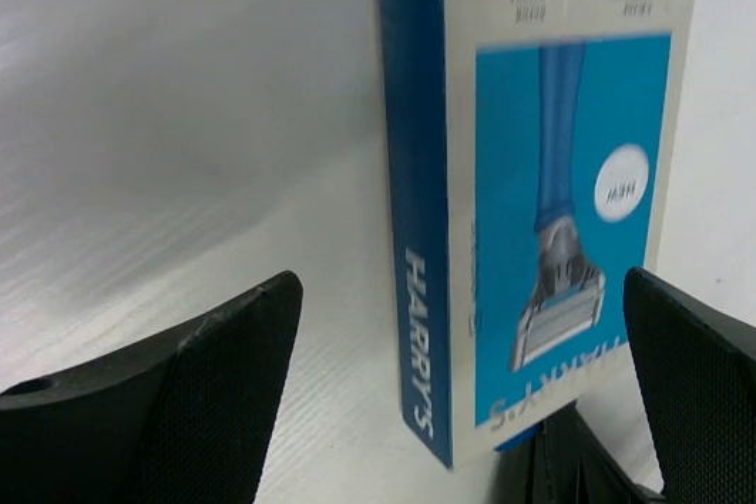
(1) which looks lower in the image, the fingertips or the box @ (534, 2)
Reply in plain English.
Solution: In the image, the fingertips appear lower than the box @ (534, 2).
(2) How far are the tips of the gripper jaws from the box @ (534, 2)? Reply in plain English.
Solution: That's about 81 mm.
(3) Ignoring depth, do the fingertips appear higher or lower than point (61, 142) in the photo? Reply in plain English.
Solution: In the photo, the fingertips appear lower than point (61, 142).
